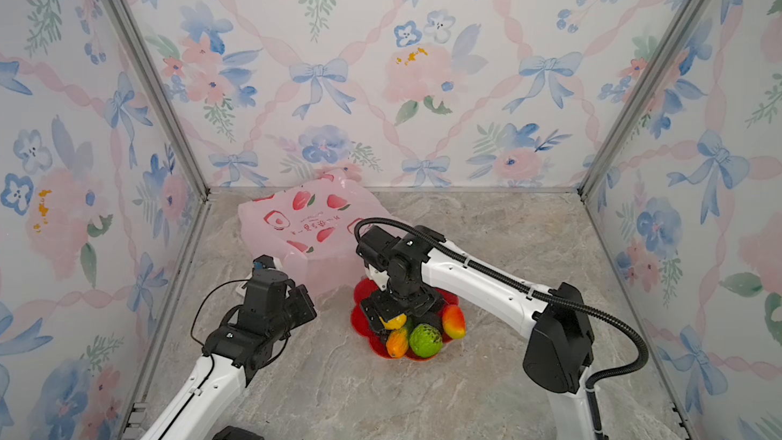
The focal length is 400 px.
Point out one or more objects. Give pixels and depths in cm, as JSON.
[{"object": "pink plastic bag", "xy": [309, 228], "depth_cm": 98.0}, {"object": "red-yellow pear", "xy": [454, 323], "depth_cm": 87.5}, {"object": "yellow fruit", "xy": [398, 322], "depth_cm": 86.1}, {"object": "green custard apple", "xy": [426, 342], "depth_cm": 82.9}, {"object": "black corrugated cable", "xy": [606, 309], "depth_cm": 99.4}, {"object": "red flower-shaped plate", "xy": [360, 324], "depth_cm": 91.9}]
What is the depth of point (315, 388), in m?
0.86
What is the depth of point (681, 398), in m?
0.90
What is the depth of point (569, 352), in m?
0.52
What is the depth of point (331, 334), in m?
0.95
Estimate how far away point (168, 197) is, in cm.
110.1
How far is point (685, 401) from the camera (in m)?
0.88
